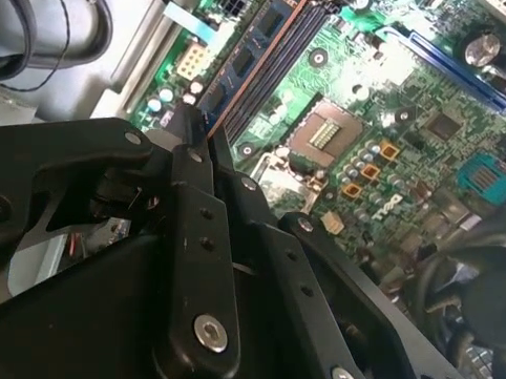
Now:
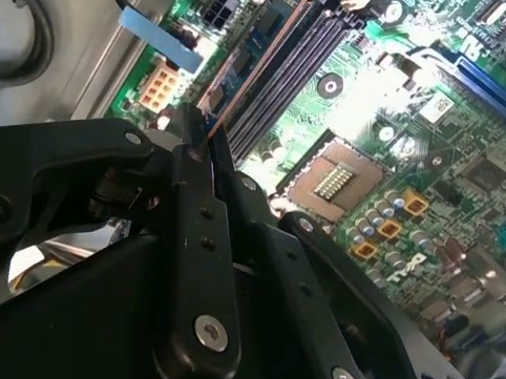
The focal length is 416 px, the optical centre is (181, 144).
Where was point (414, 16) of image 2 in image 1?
[377, 3]
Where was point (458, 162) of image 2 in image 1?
[420, 116]
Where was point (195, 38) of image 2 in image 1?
[218, 23]
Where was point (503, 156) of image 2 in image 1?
[455, 111]
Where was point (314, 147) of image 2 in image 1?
[308, 106]
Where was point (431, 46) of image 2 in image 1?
[392, 25]
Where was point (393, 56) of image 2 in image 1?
[364, 33]
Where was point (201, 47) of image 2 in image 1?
[222, 30]
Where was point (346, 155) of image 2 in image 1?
[333, 112]
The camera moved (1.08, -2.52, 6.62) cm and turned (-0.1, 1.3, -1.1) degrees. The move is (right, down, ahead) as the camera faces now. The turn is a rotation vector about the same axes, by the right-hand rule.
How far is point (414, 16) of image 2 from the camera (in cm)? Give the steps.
Same point in image 1: (377, 3)
Lens distortion: small
With the camera's turn undone = (377, 3) rotated by (0.1, -1.3, 1.1) degrees = (368, 7)
Shift in x = 368 - 414 = -46 px
Pixels from centre = 368 - 181 = 187 px
Depth = (focal length * move right - pixels from centre * move ahead) / shift = (416 * 1.08 - 187 * 6.62) / (-46) = (449.28 - 1237.94) / (-46) = -788.66 / (-46) = 17.1 cm
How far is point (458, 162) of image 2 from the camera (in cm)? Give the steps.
Same point in image 1: (420, 116)
Lens distortion: small
With the camera's turn undone = (420, 116) rotated by (0.1, -1.3, 1.1) degrees = (408, 120)
Shift in x = 408 - 458 = -50 px
Pixels from centre = 408 - 181 = 227 px
Depth = (focal length * move right - pixels from centre * move ahead) / shift = (416 * 1.08 - 227 * 6.62) / (-50) = (449.28 - 1502.74) / (-50) = -1053.46 / (-50) = 21.1 cm
